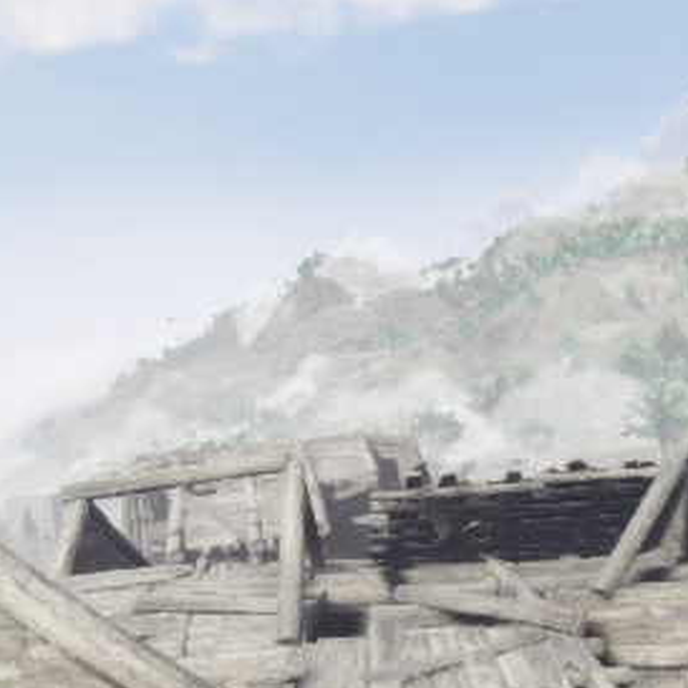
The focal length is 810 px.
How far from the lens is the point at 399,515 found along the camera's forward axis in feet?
64.4

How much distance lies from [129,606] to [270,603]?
2601 millimetres

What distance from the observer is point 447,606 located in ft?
48.8

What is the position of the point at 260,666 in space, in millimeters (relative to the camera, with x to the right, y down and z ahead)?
(-1399, 5528, 13084)

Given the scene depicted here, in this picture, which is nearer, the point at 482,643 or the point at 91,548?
the point at 482,643

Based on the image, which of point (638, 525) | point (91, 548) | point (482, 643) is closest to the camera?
point (482, 643)

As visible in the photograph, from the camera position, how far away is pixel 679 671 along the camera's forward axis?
12922 millimetres

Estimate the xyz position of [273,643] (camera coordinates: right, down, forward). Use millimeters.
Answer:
(-1205, 5243, 13371)

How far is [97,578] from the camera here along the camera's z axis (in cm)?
1529

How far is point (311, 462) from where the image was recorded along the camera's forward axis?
30.1m

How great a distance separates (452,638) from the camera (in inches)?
508

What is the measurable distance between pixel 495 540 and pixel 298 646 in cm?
897

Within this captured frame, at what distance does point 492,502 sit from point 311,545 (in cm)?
482

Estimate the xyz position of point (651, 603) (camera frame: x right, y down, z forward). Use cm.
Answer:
(634, 539, 1543)

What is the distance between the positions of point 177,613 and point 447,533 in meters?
7.59

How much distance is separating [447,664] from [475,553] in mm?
9942

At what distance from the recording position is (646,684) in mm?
12845

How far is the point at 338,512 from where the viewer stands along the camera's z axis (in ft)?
103

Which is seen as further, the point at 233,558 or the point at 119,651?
the point at 233,558

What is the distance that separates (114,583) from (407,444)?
61.1 feet

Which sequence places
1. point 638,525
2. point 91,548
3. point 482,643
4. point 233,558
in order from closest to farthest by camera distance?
point 482,643 → point 638,525 → point 91,548 → point 233,558

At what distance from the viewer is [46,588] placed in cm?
712
